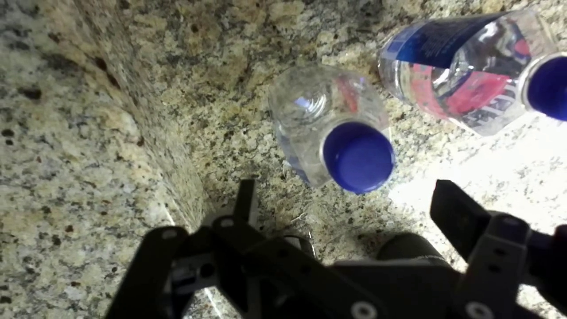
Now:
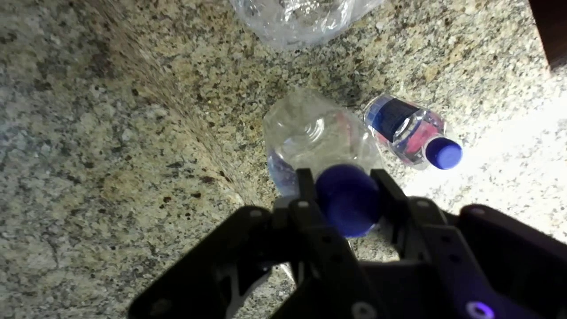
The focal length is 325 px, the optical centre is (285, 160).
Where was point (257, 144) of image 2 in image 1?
[199, 60]
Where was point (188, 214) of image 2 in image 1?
[9, 133]
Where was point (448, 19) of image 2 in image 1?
out of view
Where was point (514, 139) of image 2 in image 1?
out of view
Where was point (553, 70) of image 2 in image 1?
out of view
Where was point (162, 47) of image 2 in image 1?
out of view
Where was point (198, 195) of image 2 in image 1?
[36, 94]
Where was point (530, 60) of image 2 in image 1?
out of view
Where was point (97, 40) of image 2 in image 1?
out of view
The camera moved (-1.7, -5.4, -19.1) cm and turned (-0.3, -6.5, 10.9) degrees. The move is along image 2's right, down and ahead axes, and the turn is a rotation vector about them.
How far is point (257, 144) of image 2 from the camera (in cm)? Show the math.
Same point in image 1: (199, 60)
Lens distortion: small
Corrected for the turn = (199, 60) rotated by (0.3, 6.5, -10.9) degrees = (220, 75)
Disparity in y = 75 - 144 = -69 px
Pixels from centre = 75 - 160 = -85 px
Depth = (focal length * move down - pixels from centre * move ahead) / disparity = (325 * (-5.4) - (-85) * (-19.1)) / (-69) = (-1755 - 1623.5) / (-69) = -3378.5 / (-69) = 49.0 cm
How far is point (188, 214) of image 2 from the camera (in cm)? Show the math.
Same point in image 1: (9, 133)
Lens distortion: small
Corrected for the turn = (9, 133) rotated by (0.3, 6.5, -10.9) degrees = (67, 179)
Disparity in x = 67 - 188 = -121 px
Pixels from centre = 67 - 285 = -218 px
Depth = (focal length * move right - pixels from centre * move ahead) / disparity = (325 * (-1.7) - (-218) * (-19.1)) / (-121) = (-552.5 - 4163.8) / (-121) = -4716.3 / (-121) = 39.0 cm
